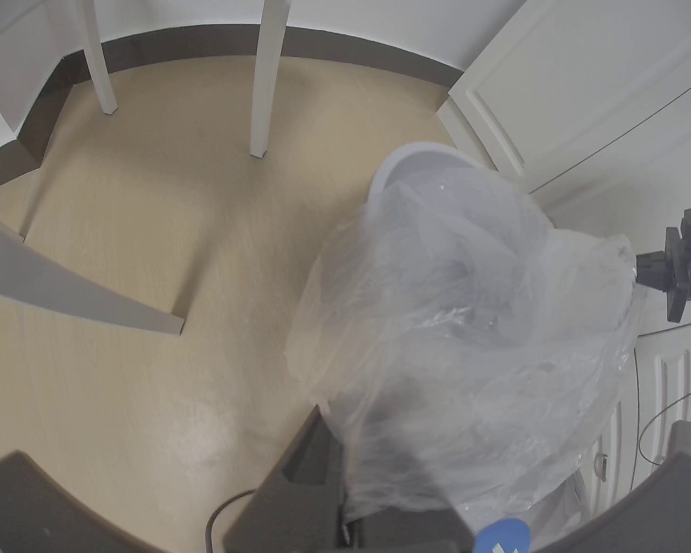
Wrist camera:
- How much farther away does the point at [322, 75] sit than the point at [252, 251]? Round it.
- roughly 0.18 m
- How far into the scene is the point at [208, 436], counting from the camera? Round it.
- roughly 0.27 m
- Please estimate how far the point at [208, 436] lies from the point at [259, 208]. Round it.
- roughly 0.36 m
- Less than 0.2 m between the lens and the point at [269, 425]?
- no
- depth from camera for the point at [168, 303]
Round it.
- roughly 0.30 m
